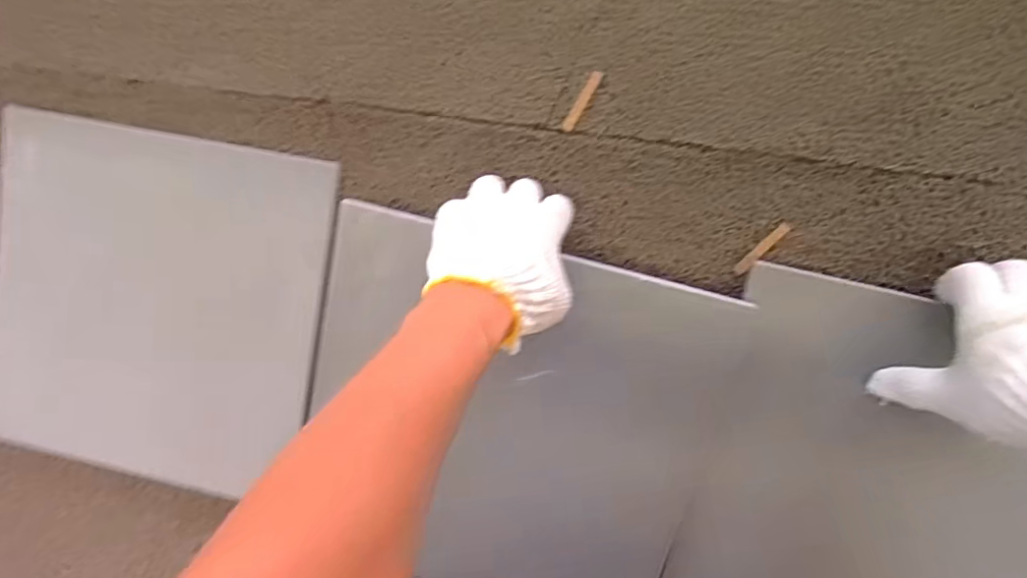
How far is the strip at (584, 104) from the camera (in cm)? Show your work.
Edges: (600, 71), (565, 132)
Real size ≈ 5.5 cm
Size in pixels = √((600 − 565)² + (132 − 71)²) = 70 px
Focal length ≈ 550 px
Depth = focal length × real size / size in pixels = 550 × 5.5 / 70 = 43.2 cm
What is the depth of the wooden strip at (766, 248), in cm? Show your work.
Edges: (735, 273), (789, 223)
Real size ≈ 5.6 cm
Size in pixels = √((789 − 735)² + (273 − 223)²) = 74 px
Depth = focal length × real size / size in pixels = 550 × 5.6 / 74 = 41.6 cm
